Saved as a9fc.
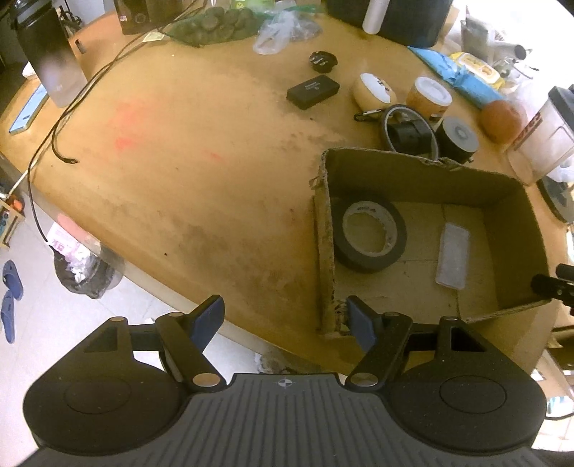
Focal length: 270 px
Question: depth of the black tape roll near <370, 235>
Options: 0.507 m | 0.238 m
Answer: 0.238 m

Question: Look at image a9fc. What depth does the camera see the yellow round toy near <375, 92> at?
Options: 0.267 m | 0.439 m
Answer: 0.267 m

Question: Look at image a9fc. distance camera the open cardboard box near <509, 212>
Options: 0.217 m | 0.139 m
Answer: 0.217 m

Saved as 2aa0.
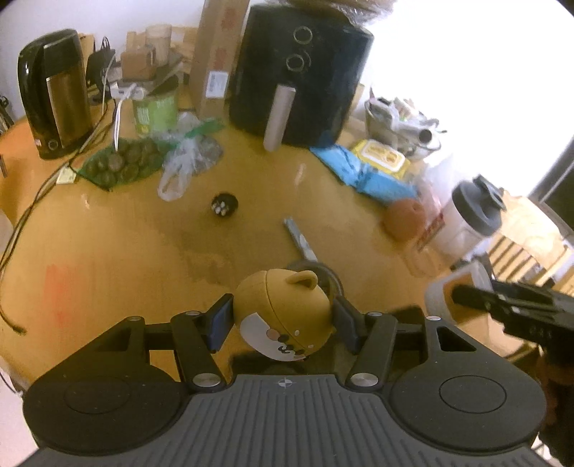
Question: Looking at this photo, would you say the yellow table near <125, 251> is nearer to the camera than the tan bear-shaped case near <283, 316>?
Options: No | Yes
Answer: No

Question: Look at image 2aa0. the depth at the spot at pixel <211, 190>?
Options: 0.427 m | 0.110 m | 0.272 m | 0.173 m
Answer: 0.427 m

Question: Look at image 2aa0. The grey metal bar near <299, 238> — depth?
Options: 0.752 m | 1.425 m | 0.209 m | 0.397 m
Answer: 0.397 m

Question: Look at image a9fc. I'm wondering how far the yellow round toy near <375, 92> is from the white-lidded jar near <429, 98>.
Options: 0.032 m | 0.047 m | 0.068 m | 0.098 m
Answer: 0.068 m

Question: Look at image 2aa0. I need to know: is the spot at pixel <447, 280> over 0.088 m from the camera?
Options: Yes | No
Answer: Yes

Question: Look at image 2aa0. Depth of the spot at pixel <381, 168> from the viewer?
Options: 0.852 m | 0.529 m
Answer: 0.529 m

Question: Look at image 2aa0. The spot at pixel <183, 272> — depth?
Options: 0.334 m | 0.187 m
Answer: 0.334 m

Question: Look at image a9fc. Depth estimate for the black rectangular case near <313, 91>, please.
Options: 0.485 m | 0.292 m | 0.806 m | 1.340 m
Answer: 0.292 m

